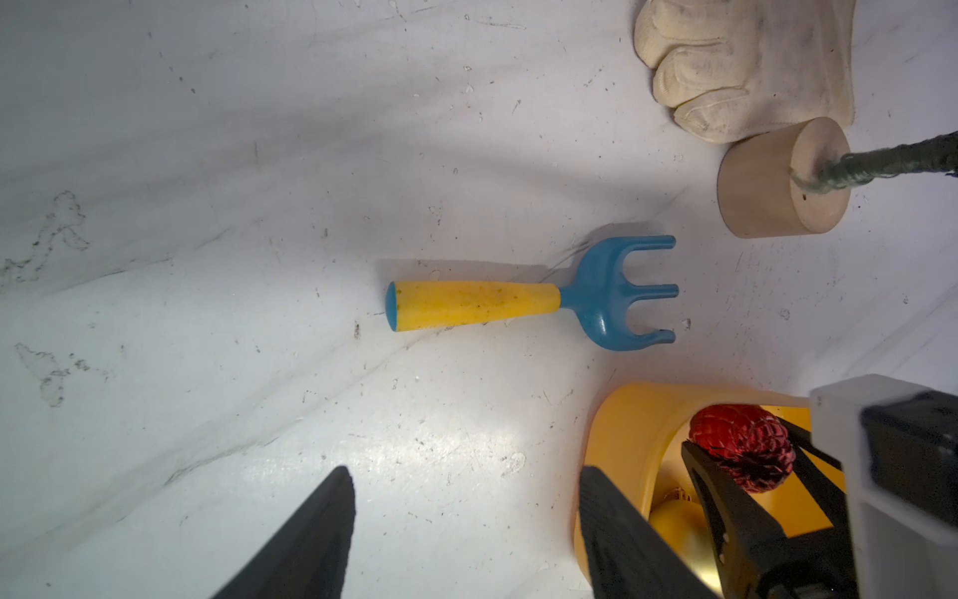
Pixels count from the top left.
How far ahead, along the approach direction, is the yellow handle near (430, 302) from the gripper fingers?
9.3 cm
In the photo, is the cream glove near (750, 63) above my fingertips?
yes
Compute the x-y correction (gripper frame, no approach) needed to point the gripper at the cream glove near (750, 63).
21.4 cm to the right, 12.1 cm up
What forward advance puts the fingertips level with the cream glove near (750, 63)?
24.4 cm
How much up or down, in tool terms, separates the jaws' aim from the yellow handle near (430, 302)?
0.6 cm up
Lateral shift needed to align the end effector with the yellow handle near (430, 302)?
2.2 cm to the left
